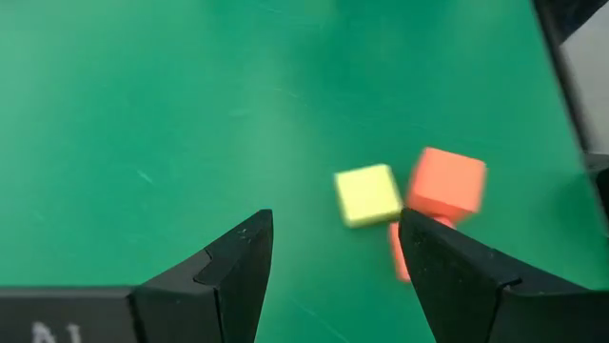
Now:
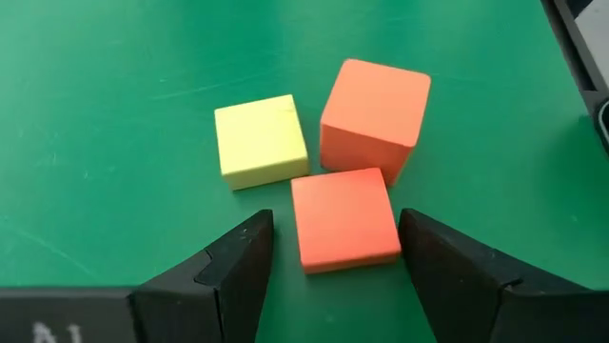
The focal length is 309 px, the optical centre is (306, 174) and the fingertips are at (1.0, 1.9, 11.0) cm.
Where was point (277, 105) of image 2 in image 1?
[378, 172]
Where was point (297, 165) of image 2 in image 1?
[394, 214]
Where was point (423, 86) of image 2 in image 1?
[480, 169]
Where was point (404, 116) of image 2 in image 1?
[466, 190]
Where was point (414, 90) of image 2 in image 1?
[473, 171]
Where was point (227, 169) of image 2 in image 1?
[352, 216]
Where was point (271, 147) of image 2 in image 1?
[377, 202]
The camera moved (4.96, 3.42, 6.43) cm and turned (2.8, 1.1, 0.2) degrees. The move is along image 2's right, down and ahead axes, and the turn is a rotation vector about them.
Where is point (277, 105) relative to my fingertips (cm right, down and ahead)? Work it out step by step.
Match in image 1: (378, 172)
Lens distortion: small
With the camera's turn undone = (378, 172) rotated by (-2.8, -1.1, -0.2) degrees = (372, 187)
Disparity in x = 372 - 277 = 95 px
Pixels from centre = 372 - 306 = 66 px
Depth = (focal length * move right - pixels from centre * move ahead) / disparity = (309 * 4.96 - 66 * 6.43) / 95 = (1532.64 - 424.38) / 95 = 1108.26 / 95 = 11.7 cm
Right of the camera = (x - centre x) * depth / focal length = (277 - 306) * 11.7 / 309 = -1.1 cm
Down from the camera = (y - centre y) * depth / focal length = (105 - 174) * 11.7 / 309 = -2.6 cm
From the fingertips = (right, down, depth) - fingertips = (-1.1, -2.6, 11.7) - (1.0, 1.9, 11.0) = (-2.1, -4.5, 0.7) cm
If I closed now, would that point be between the fingertips? no
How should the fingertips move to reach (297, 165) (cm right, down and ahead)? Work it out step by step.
Match in image 1: (394, 214)
Lens distortion: small
With the camera's turn undone = (394, 214) rotated by (-2.8, -1.1, -0.2) degrees = (388, 229)
Disparity in x = 388 - 297 = 91 px
Pixels from centre = 388 - 306 = 82 px
Depth = (focal length * move right - pixels from centre * move ahead) / disparity = (309 * 4.96 - 82 * 6.43) / 91 = (1532.64 - 527.26) / 91 = 1005.38 / 91 = 11.0 cm
Right of the camera = (x - centre x) * depth / focal length = (297 - 306) * 11.0 / 309 = -0.3 cm
Down from the camera = (y - centre y) * depth / focal length = (165 - 174) * 11.0 / 309 = -0.3 cm
From the fingertips = (right, down, depth) - fingertips = (-0.3, -0.3, 11.0) - (1.0, 1.9, 11.0) = (-1.3, -2.2, 0.0) cm
If I closed now, would that point be between the fingertips? no
